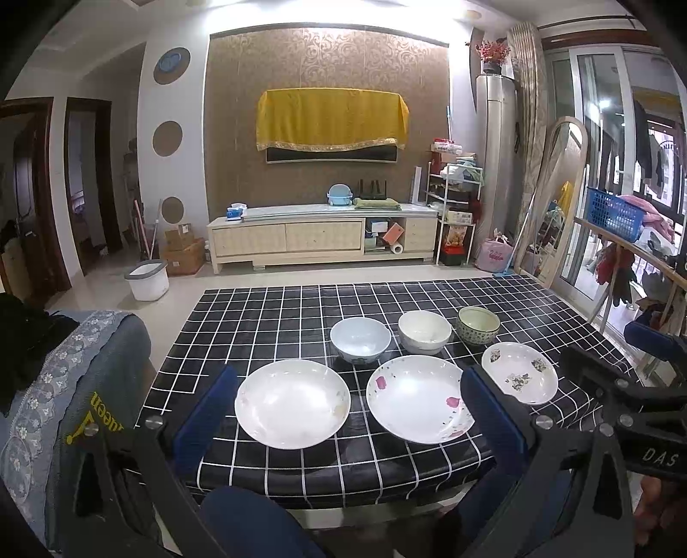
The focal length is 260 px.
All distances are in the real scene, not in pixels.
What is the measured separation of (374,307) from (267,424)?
41.0cm

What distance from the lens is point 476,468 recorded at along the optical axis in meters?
0.29

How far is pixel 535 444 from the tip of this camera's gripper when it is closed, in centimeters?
9.7

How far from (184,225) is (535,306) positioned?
226.3cm

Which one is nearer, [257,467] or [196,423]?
[196,423]

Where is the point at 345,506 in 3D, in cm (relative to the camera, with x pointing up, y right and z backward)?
(-30.6, -0.3, -27.5)

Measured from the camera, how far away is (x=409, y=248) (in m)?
2.01

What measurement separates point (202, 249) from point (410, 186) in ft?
6.02

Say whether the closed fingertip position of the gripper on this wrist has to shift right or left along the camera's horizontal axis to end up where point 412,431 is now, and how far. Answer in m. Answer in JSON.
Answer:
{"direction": "right", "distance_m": 0.099}

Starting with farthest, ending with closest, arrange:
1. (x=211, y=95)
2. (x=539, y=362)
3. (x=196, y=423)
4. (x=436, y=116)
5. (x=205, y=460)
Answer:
(x=436, y=116) → (x=211, y=95) → (x=539, y=362) → (x=205, y=460) → (x=196, y=423)

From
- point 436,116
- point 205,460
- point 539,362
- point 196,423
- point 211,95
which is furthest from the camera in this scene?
point 436,116

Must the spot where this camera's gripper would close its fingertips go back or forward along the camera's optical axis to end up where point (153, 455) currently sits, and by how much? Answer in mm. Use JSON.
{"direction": "back", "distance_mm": 81}

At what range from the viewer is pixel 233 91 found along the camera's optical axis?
1.50m

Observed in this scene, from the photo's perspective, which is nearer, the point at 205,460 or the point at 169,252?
the point at 205,460

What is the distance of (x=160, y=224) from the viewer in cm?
184.8

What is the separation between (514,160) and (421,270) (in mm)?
1296

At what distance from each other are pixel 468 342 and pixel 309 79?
6.904ft

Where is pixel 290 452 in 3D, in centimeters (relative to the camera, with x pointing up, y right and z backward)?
(-23.2, -7.9, -31.2)

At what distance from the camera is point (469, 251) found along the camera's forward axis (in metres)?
2.03

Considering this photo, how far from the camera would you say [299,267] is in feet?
6.30

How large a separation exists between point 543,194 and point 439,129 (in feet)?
3.57

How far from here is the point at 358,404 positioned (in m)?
0.40

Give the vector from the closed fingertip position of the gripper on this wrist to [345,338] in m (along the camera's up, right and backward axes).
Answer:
(-0.064, -0.004, -0.381)

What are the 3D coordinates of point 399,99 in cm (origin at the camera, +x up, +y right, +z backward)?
(149.1, 41.5, -166.0)

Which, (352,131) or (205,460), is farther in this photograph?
(352,131)

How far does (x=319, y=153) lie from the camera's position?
5.961 ft

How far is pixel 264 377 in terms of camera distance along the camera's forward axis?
41.6cm
